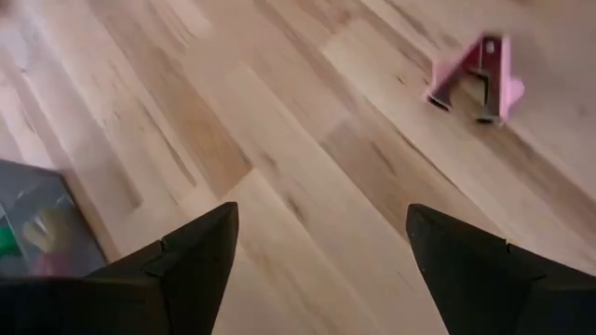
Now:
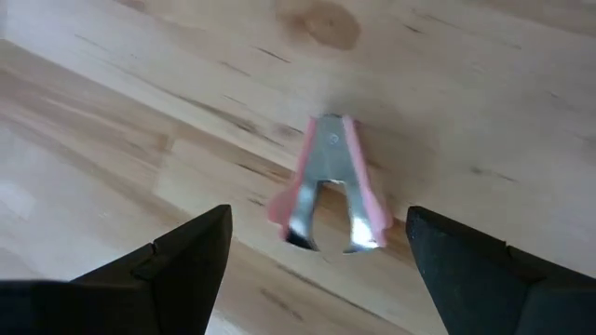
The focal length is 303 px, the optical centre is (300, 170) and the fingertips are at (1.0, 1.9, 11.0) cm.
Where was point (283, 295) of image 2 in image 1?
[388, 152]
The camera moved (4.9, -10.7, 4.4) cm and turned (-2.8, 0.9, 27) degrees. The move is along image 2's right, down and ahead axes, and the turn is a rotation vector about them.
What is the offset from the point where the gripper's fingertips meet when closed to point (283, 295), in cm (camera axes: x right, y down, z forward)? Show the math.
Same point in image 1: (388, 152)
Lens distortion: small
With the camera's turn undone = (388, 152) rotated by (2.8, -0.9, -27) degrees = (362, 101)
Parallax in y = 101 - 295 = -194 px
Pixels from centre = 101 - 170 = -69 px
Depth = (focal length · move down - pixels from centre · move ahead) / parallax = (303 · (-10.7) - (-69) · 4.4) / (-194) = (-3242.1 - (-303.6)) / (-194) = -2938.5 / (-194) = 15.1 cm
Right of the camera = (x - centre x) · depth / focal length = (283 - 300) · 15.1 / 303 = -0.8 cm
Down from the camera = (y - centre y) · depth / focal length = (295 - 170) · 15.1 / 303 = 6.2 cm
From the fingertips = (right, down, depth) - fingertips = (-0.8, 6.2, 15.1) - (1.0, 1.9, 11.0) = (-1.8, 4.3, 4.1) cm
If I closed now, would that point be between the fingertips? no
